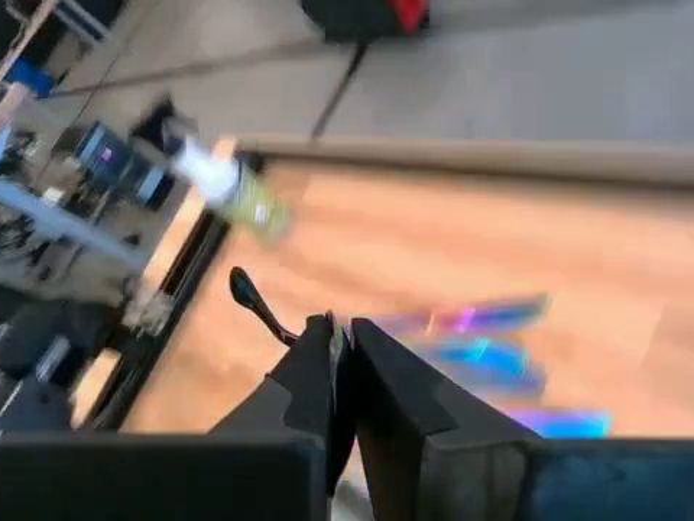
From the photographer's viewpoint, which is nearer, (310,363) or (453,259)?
(310,363)

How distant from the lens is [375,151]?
627mm

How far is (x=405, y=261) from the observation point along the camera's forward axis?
0.538 meters

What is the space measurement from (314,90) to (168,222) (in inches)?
39.75

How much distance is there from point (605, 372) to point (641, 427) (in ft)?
0.144

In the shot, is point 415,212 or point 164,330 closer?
point 415,212

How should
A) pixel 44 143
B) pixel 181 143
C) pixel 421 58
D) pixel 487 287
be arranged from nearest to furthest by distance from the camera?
pixel 487 287 < pixel 181 143 < pixel 421 58 < pixel 44 143

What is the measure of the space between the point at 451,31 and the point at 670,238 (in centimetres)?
166.6

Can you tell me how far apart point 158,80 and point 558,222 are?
361.5 centimetres

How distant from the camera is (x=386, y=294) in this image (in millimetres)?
532

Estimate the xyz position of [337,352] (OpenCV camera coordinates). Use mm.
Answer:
(-2, 17, 85)

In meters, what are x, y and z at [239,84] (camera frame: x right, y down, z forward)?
(-0.616, -1.002, 2.619)

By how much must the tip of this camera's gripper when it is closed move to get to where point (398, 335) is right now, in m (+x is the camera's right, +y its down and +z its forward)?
(0.053, 0.060, 0.391)

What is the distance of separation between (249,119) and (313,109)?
1.452 ft

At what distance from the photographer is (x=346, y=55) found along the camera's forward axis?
2.156m

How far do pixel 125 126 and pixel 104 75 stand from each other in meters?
1.347

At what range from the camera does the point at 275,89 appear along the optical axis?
7.788ft

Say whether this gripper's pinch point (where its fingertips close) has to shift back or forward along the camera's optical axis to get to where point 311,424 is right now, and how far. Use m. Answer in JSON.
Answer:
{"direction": "back", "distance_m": 0.050}

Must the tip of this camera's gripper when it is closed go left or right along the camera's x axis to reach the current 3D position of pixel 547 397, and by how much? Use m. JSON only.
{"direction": "right", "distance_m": 0.163}

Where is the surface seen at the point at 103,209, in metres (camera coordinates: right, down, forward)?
(-1.588, -0.335, 2.910)

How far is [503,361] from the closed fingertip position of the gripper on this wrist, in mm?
357

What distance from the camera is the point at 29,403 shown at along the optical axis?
9.46 inches

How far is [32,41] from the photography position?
15.150 ft

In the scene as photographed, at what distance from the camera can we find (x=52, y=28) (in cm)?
470.8

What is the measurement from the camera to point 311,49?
235.0 cm

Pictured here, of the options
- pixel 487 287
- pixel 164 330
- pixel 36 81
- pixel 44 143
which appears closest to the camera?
pixel 487 287
